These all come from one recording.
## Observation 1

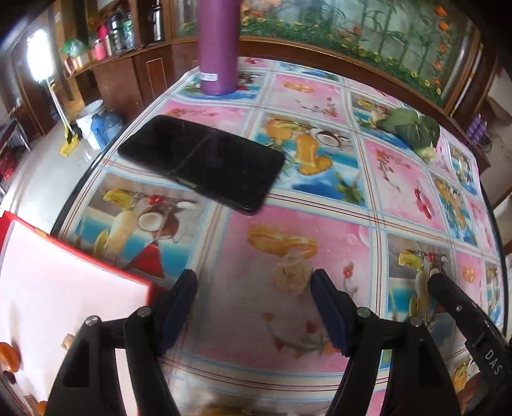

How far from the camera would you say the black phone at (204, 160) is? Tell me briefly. 0.169 metres.
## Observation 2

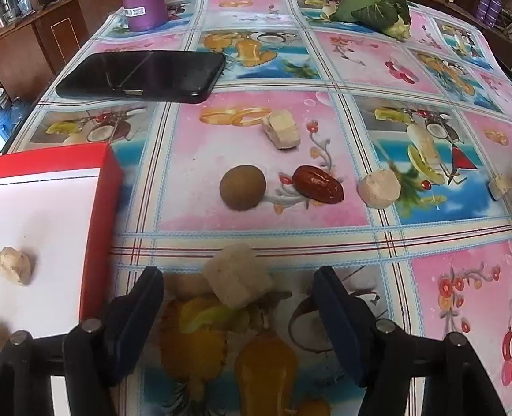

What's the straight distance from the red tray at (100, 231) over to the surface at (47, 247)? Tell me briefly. Around 0.047 metres.
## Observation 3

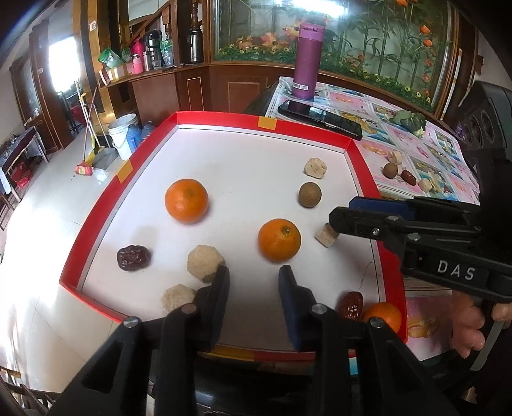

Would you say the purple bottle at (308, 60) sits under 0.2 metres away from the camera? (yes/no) No
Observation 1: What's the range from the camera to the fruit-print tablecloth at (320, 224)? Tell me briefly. About 0.159 metres from the camera.
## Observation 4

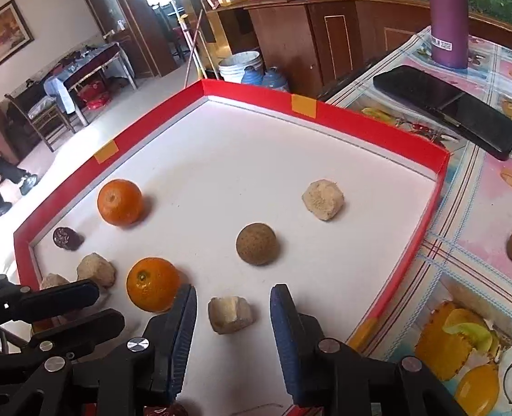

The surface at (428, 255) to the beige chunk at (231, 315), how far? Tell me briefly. I'd say 0.121 metres.
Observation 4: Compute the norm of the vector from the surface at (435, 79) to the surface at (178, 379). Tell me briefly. That's roughly 0.358 metres.
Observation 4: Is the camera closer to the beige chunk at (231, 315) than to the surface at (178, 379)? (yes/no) No
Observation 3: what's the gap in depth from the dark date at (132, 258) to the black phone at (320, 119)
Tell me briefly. The gap is 0.197 metres.
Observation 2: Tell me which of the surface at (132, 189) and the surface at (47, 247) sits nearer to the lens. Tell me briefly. The surface at (47, 247) is closest.
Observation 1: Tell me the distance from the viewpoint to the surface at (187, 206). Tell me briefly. I'd estimate 0.159 metres.
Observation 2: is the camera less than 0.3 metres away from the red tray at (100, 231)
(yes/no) Yes
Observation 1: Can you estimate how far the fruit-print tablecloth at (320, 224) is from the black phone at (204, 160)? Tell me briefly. They're about 0.116 metres apart.
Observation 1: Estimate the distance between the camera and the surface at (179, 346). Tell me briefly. Close to 0.107 metres.
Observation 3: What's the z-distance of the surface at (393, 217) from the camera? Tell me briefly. I'd say 0.095 metres.
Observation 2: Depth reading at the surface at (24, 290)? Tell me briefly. The surface at (24, 290) sits about 0.109 metres away.
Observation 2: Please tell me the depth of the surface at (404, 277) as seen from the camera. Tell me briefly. I'd estimate 0.134 metres.
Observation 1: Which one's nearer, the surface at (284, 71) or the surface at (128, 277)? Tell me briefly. The surface at (128, 277), it seems.
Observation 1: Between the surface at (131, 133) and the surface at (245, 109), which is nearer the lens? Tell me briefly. Looks like the surface at (131, 133).
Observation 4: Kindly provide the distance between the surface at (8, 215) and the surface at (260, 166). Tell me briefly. Somewhere around 3.060 metres.
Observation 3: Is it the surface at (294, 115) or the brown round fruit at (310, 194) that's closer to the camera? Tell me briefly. Pretty sure it's the brown round fruit at (310, 194).
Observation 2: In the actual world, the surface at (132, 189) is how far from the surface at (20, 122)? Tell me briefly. Best guess: 0.176 metres.
